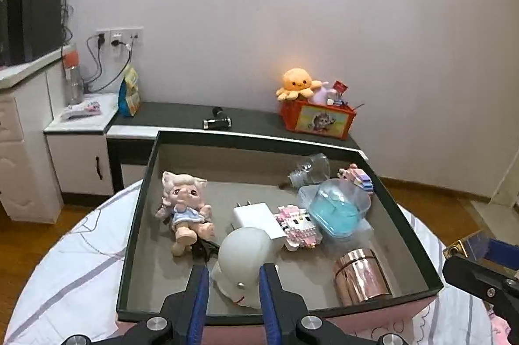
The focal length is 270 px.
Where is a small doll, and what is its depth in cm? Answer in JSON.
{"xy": [184, 208], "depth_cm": 24.3}
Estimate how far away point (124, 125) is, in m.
1.073
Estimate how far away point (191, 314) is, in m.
0.081
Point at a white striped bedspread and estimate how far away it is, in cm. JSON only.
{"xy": [69, 296], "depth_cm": 19.9}
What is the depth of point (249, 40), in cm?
112.5
